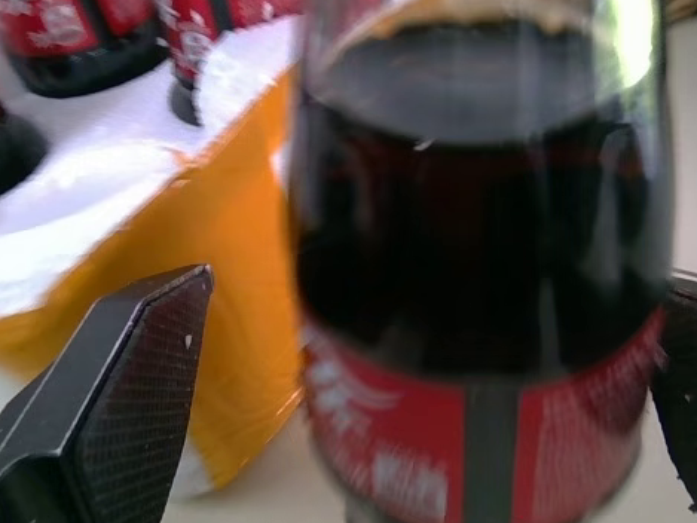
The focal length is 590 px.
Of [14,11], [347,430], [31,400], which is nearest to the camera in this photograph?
[31,400]

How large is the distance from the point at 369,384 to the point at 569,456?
1.05 inches

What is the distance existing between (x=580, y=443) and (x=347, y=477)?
0.03 m

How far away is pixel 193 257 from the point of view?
4.40 inches

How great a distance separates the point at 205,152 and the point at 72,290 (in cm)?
3.6

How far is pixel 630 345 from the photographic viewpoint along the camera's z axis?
7.3 cm

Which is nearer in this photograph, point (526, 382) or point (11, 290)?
point (526, 382)

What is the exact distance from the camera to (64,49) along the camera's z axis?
197mm

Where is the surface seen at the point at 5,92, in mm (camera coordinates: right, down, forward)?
(-123, -60, 202)

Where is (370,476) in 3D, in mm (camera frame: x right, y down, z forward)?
(3, 29, 80)

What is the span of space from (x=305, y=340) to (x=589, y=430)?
38 millimetres

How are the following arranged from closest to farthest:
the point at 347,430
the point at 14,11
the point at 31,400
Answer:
the point at 31,400 → the point at 347,430 → the point at 14,11

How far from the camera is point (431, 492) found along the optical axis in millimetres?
76

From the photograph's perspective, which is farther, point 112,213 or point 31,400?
point 112,213

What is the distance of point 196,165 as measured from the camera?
0.357ft

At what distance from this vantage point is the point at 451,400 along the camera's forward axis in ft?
0.22

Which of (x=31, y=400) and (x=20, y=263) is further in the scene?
(x=20, y=263)

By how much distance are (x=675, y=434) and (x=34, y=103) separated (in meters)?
0.21

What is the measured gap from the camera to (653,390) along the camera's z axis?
8.8cm

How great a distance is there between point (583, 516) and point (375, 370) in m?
0.04

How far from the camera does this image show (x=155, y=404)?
2.88 inches

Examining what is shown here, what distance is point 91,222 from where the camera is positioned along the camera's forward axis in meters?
0.10

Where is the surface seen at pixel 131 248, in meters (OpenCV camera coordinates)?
(-0.038, -0.002, 0.101)
